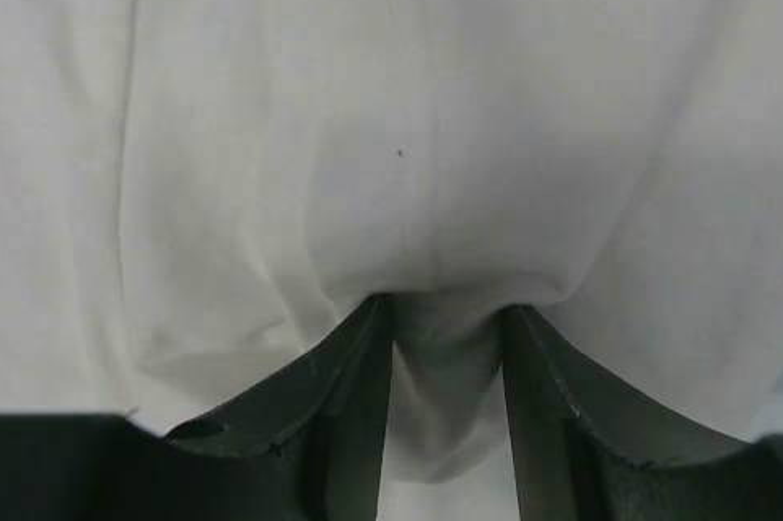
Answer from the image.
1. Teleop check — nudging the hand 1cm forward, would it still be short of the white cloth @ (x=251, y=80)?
Yes
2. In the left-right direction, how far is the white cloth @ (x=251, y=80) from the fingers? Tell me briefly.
Lining my fingers up with the white cloth @ (x=251, y=80) takes a sideways move of 4.2cm left.
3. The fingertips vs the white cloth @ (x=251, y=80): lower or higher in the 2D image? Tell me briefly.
The fingertips are lower in the 2D image.
